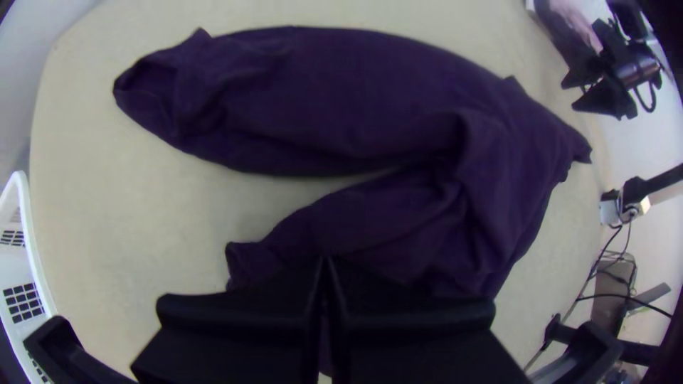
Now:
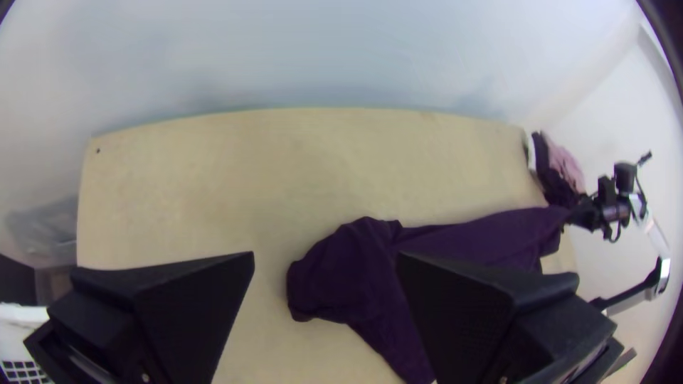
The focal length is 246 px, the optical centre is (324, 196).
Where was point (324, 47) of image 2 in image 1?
out of view
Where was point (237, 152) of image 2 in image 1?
out of view
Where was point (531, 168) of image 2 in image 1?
[530, 10]
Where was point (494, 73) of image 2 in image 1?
out of view
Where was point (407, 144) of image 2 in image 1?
out of view
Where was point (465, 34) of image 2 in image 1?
out of view
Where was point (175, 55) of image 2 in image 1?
out of view
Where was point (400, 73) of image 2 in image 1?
out of view
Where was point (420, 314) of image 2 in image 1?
on the gripper
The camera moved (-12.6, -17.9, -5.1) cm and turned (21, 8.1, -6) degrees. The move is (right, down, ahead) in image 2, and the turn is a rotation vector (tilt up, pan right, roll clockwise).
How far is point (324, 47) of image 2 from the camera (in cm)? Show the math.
In image 1: out of view, so can't triangulate
Depth by eye ≈ 29.6 cm
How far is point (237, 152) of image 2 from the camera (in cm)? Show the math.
In image 1: out of view, so can't triangulate
Depth by eye ≈ 29.1 cm
